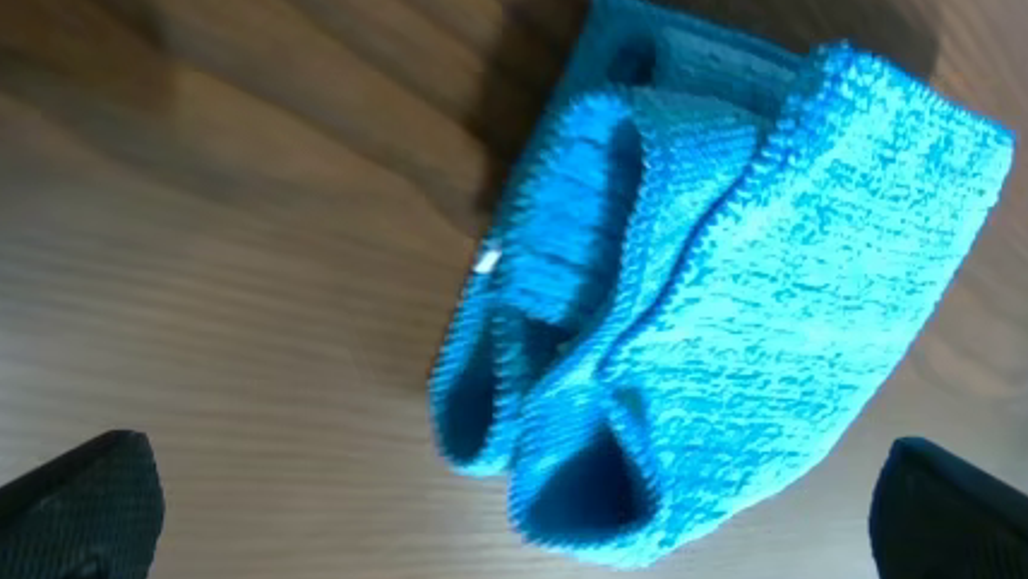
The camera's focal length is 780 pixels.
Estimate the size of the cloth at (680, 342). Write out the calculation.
True span ≈ 11.9 cm
Edges: (580, 559), (816, 51)
Span in pixels = √((816 − 580)² + (559 − 51)²) = 560 px
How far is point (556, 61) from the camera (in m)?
0.168
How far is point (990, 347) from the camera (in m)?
0.425
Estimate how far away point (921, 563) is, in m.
0.084
